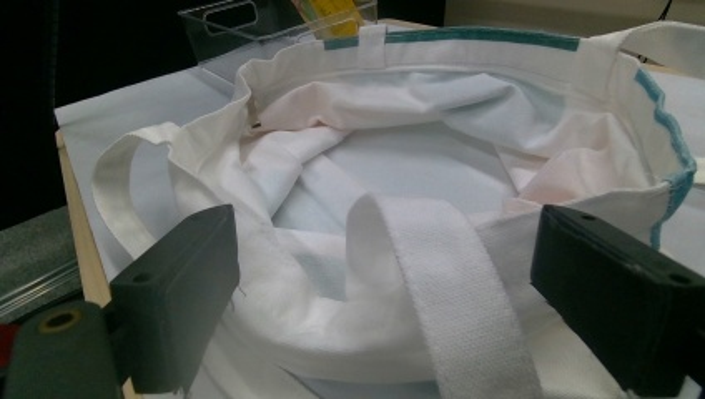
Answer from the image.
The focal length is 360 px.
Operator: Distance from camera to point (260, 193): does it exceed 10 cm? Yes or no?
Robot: yes
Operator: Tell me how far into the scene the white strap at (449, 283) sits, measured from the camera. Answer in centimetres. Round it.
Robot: 9 cm
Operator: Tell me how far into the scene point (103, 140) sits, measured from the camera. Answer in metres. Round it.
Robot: 0.39 m
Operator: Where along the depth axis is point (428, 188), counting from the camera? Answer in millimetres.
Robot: 254 mm
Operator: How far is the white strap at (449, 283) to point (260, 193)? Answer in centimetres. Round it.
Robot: 17 cm
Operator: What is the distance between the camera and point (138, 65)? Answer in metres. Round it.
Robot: 1.03 m
